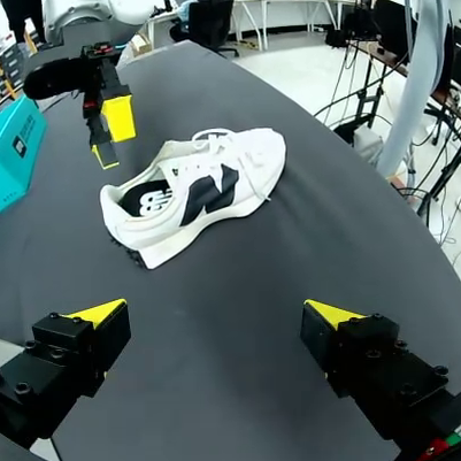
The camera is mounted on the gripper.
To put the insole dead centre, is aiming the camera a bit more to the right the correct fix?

No

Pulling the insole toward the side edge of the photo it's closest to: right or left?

Left

